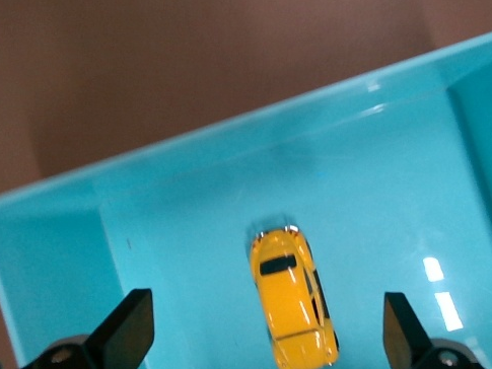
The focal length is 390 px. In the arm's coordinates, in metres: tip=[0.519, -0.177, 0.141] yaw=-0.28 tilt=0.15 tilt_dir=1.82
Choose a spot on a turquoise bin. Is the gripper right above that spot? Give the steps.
Turquoise bin: at (427, 171)
Where the gripper would land: (294, 240)
Offset right in the image: about 0.101 m
Offset up in the image: about 0.049 m
Image right, in the arm's axes = (cos(yaw), sin(yaw)) = (cos(-0.28), sin(-0.28)) = (0.961, -0.276)
Image up, in the arm's axes = (-sin(yaw), cos(yaw)) = (0.276, 0.961)
Move = offset right * image right + offset up * image up = 0.101 * (0.961, -0.276) + 0.049 * (0.276, 0.961) = (0.111, 0.019) m
Goal = tip + move = (0.519, -0.177) + (0.111, 0.019) = (0.630, -0.158) m
Length of the move = sqrt(0.111^2 + 0.019^2) = 0.113 m
Lined up (within 0.02 m)? 0.113 >= 0.02, so no
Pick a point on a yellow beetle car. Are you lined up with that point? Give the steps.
Yellow beetle car: at (282, 268)
Where the gripper would land: (294, 240)
Offset right in the image: about -0.007 m
Offset up in the image: about -0.018 m
Image right, in the arm's axes = (cos(yaw), sin(yaw)) = (cos(-0.28), sin(-0.28)) = (0.961, -0.276)
Image up, in the arm's axes = (-sin(yaw), cos(yaw)) = (0.276, 0.961)
Move = offset right * image right + offset up * image up = -0.007 * (0.961, -0.276) + (-0.018) * (0.276, 0.961) = (-0.012, -0.015) m
Goal = tip + move = (0.519, -0.177) + (-0.012, -0.015) = (0.507, -0.192) m
Length of the move = sqrt((-0.012)^2 + (-0.015)^2) = 0.019 m
Lined up (within 0.02 m)? 0.019 < 0.02, so yes
